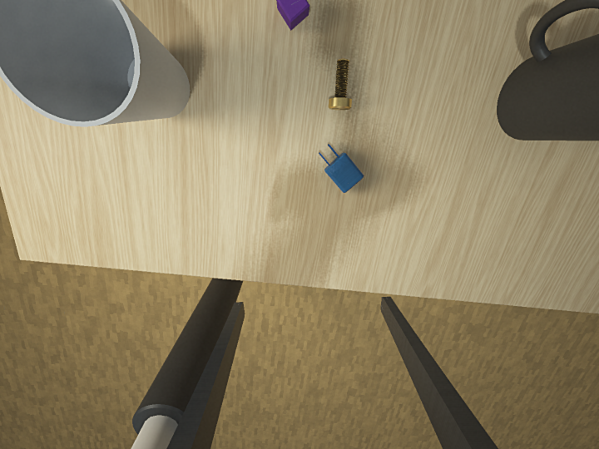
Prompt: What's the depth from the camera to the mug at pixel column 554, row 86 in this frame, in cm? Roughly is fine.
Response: 20 centimeters

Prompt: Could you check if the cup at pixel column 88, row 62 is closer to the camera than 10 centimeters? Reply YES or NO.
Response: NO

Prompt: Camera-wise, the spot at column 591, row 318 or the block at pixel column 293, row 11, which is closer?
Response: The block at pixel column 293, row 11

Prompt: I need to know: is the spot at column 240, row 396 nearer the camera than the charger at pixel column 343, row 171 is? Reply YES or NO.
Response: NO

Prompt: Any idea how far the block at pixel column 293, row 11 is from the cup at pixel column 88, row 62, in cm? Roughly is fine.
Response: 17 centimeters

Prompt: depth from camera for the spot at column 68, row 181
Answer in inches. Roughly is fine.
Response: 11 inches

